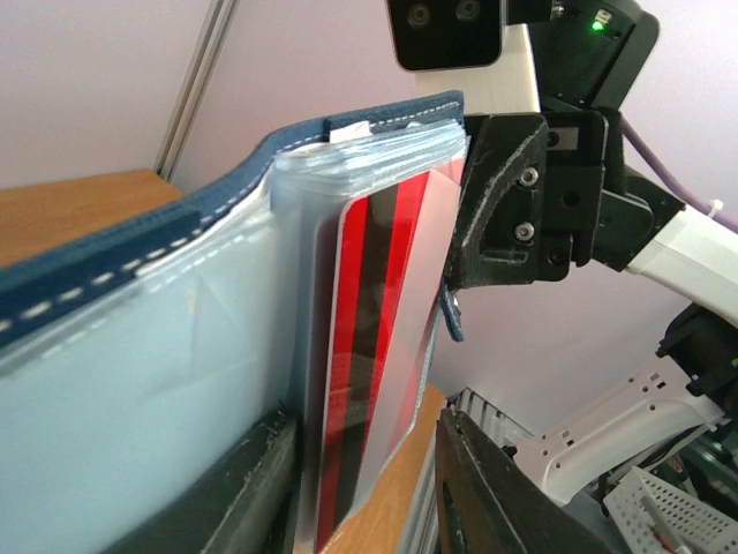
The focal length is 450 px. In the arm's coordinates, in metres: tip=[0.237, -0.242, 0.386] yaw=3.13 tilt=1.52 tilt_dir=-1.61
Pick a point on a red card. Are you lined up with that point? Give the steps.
Red card: pixel (375, 346)
Going straight down, the gripper lands at: (366, 436)
Offset right in the image ≈ -0.008 m
Offset up in the image ≈ 0.006 m
Image right, in the arm's axes = (cos(yaw), sin(yaw)) = (cos(3.13), sin(3.13)) = (-1.000, 0.012)
Image up, in the arm's axes = (-sin(yaw), cos(yaw)) = (-0.012, -1.000)
Move = offset right · image right + offset up · image up = -0.008 · (-1.000, 0.012) + 0.006 · (-0.012, -1.000) = (0.008, -0.006) m
Target = tip + move = (0.237, -0.242) + (0.008, -0.006) = (0.245, -0.248) m
Length of the move = √(0.008² + (-0.006)²) = 0.010 m
Lined up (within 0.02 m)? 0.010 < 0.02, so yes
